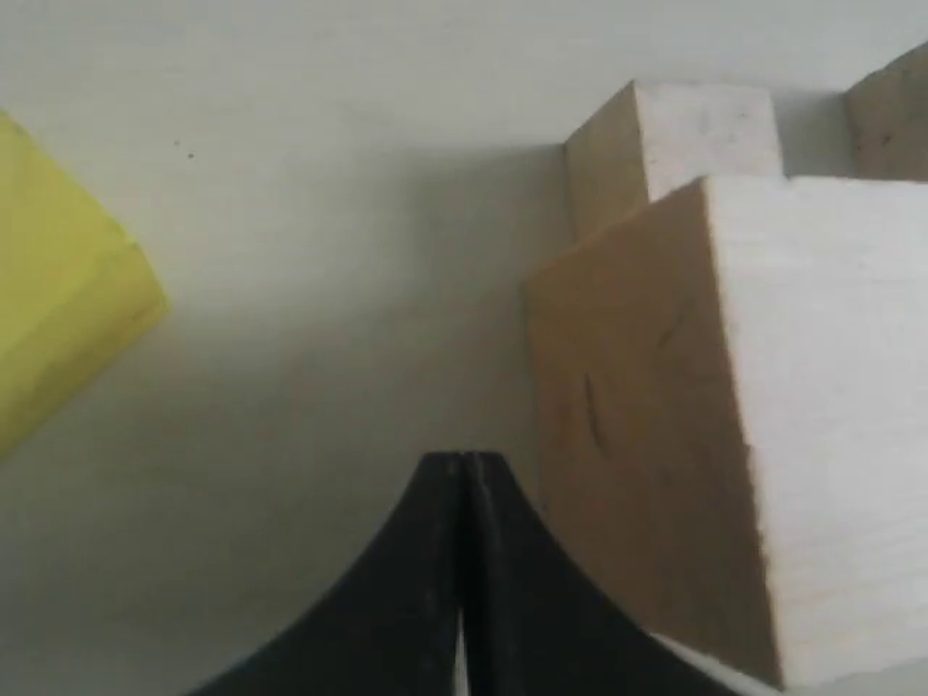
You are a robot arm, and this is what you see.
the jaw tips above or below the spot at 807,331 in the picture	below
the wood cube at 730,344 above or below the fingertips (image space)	above
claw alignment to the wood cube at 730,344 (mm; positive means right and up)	+42, +27
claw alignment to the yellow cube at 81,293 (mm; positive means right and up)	-59, +37
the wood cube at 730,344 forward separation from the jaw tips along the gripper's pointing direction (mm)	5
